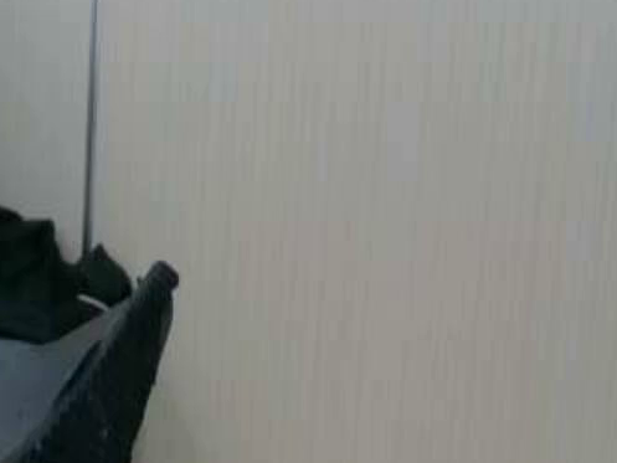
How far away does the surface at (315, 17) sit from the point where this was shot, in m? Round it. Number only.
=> 1.26
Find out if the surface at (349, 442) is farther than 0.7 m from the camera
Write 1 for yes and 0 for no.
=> 1
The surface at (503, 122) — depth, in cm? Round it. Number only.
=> 115
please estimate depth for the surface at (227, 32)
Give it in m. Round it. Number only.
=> 1.32
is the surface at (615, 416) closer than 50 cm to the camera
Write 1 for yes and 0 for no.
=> 0
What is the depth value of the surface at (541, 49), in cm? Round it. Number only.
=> 113
